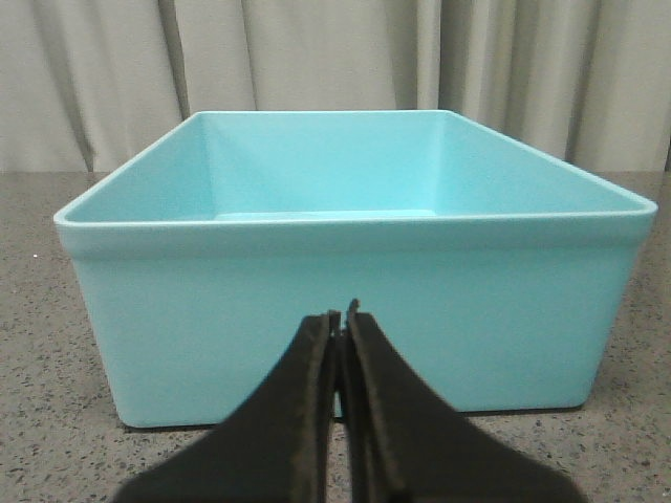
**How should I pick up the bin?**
Grip one of its walls at the rim and lift slowly, keeping it level.

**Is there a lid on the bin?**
No, it's open.

**Estimate the true distance between the spot at pixel 610,440 and the spot at pixel 504,51. Give it in cm. A rough figure will do. Number only.**
57

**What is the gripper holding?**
Nothing that can be seen.

**The spot at pixel 420,352 is how far from the blue box near 358,262 (cm)? A rough figure will do. Number only.**
5

